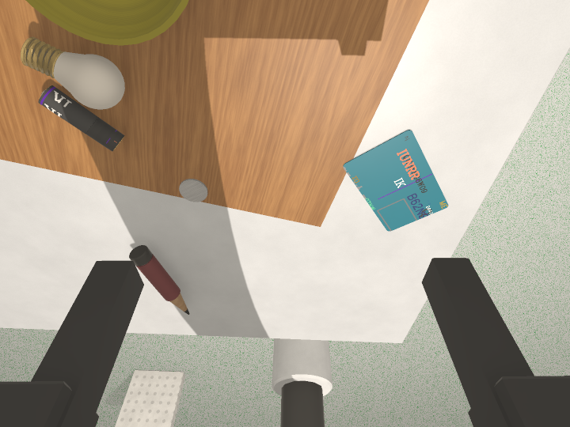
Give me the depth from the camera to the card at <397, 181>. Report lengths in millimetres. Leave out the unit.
259

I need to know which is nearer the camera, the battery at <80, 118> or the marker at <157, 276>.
battery

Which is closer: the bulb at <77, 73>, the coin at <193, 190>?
bulb

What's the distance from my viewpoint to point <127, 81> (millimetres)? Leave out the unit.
212

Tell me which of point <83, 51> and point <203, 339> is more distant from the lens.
point <203, 339>

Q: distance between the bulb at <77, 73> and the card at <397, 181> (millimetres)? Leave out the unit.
222

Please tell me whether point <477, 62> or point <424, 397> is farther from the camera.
point <424, 397>

